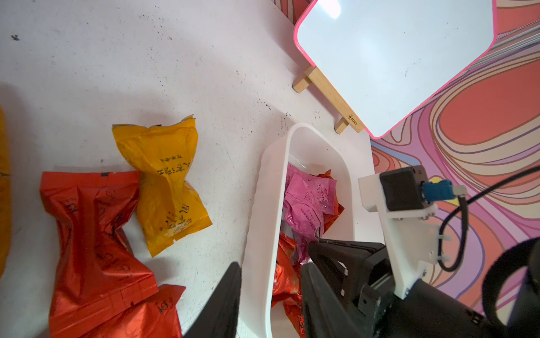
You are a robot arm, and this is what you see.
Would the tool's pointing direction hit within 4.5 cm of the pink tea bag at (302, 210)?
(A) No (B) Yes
A
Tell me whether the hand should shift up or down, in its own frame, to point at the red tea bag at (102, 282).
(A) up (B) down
B
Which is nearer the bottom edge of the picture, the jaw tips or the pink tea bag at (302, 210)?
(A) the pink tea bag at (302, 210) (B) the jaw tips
B
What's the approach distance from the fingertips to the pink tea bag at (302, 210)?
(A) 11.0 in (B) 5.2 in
B
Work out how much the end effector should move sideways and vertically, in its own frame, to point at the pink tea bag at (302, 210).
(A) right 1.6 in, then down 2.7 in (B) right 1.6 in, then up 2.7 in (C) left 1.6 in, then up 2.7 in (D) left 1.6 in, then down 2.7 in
A
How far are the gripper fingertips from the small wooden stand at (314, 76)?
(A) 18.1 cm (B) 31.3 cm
B
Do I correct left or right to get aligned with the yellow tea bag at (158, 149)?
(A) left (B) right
A
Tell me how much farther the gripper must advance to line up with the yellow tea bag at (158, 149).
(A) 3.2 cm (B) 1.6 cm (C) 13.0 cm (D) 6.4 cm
D
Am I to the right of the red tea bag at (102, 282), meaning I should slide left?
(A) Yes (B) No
A
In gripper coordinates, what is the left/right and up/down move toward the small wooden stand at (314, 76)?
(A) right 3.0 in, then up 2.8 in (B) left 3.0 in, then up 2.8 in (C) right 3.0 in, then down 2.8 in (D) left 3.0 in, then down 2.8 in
A
